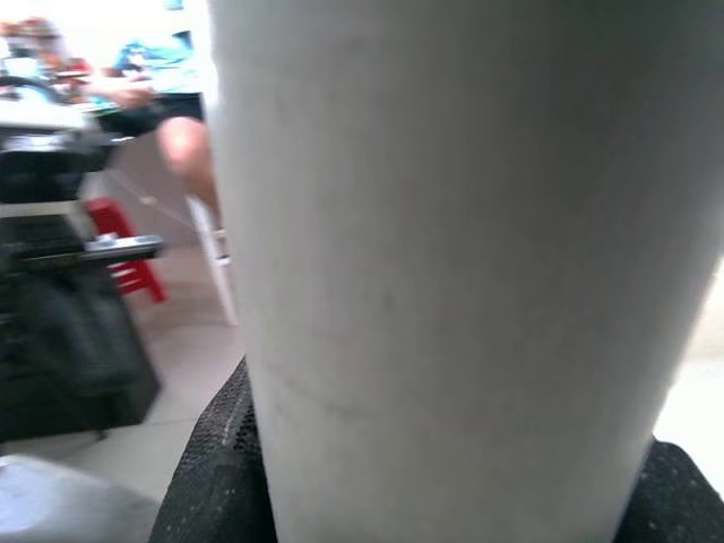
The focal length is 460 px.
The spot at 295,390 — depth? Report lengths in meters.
0.057
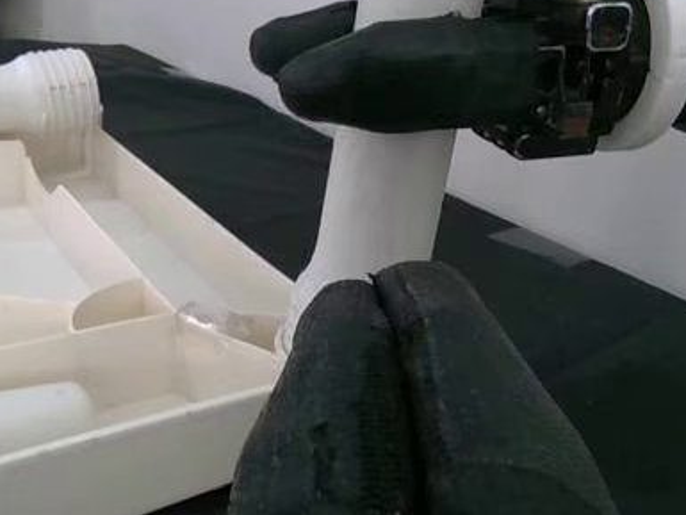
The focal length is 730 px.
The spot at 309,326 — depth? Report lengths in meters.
0.084
